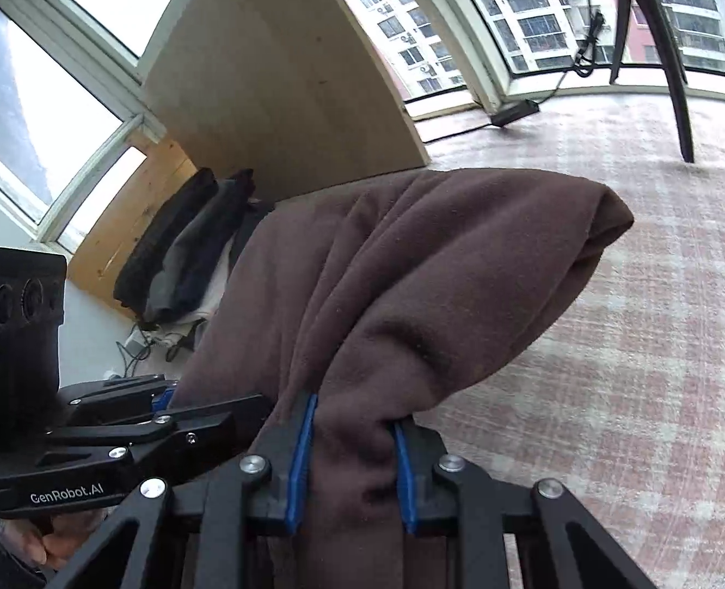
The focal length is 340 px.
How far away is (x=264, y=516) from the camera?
58 millimetres

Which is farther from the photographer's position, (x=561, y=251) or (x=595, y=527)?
(x=561, y=251)

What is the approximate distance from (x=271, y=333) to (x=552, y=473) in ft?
0.571

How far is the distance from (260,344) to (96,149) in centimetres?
84.8

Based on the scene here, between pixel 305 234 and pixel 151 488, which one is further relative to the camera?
pixel 305 234

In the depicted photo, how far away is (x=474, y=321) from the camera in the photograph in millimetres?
94

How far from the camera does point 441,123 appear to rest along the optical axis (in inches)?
17.89

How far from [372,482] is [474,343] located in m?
0.051

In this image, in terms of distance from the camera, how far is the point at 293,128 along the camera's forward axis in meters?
0.443

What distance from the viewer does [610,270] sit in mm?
209

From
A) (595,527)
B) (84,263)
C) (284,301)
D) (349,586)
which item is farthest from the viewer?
(84,263)

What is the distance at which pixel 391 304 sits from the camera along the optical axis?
10.2 cm

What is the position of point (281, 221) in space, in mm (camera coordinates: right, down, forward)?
(-41, -38, 166)

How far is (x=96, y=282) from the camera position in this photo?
0.584 m

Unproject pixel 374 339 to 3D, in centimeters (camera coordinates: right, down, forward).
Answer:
(0.4, 1.3, 10.0)

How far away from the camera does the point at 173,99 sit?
0.497 metres

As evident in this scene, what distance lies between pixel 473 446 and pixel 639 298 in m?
0.162

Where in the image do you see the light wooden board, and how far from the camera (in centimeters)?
(284,92), 39.4 centimeters
